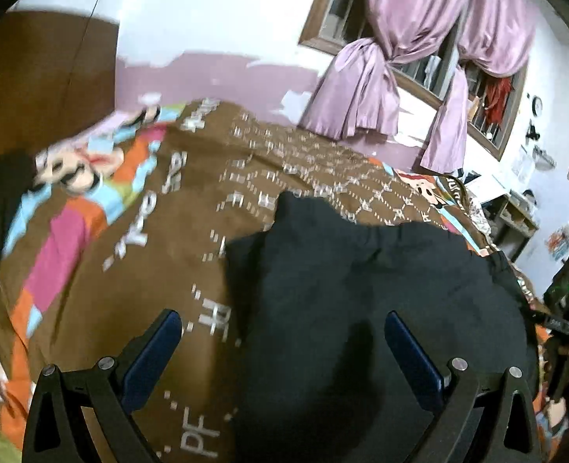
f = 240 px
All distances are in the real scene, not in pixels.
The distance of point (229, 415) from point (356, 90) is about 46.0 in.
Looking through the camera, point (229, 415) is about 4.9 in away.
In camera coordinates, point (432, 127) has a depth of 44.8 in.
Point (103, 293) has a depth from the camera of 7.9 in.
